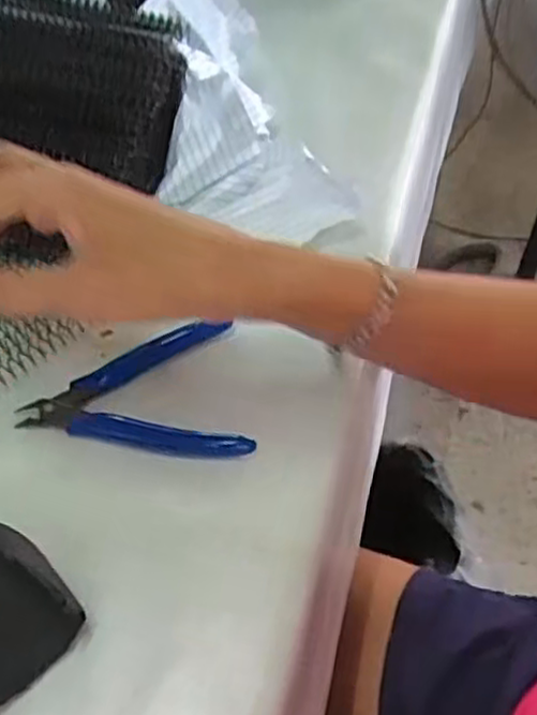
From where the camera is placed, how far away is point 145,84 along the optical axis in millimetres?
479

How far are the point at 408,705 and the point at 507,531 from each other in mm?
766

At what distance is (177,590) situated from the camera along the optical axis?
1.131ft

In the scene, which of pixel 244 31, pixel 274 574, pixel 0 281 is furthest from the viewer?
pixel 244 31

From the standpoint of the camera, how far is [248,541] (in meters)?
0.365

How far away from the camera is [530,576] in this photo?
3.865ft

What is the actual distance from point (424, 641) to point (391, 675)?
32 mm

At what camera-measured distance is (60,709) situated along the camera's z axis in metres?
0.315

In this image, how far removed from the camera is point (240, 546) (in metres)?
0.363

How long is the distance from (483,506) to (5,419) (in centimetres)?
95.9

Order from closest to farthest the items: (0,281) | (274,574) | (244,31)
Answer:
(0,281)
(274,574)
(244,31)

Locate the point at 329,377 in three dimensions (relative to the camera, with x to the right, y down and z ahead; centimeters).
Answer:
(3.3, 1.1, 41.6)

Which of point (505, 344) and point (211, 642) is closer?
point (211, 642)

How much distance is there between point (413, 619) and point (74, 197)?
14.95 inches

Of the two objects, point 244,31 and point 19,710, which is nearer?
point 19,710

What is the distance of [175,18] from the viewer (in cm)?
54.2

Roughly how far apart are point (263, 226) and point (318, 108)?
16.3 cm

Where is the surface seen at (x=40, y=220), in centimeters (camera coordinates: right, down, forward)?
(-9.2, -5.5, 31.4)

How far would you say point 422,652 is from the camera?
0.509 metres

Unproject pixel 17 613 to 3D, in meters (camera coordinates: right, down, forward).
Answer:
(-0.104, 0.107, 0.320)

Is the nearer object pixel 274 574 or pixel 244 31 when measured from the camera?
pixel 274 574

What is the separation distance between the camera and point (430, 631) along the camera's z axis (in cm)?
52.1

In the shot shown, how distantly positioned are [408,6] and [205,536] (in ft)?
1.669
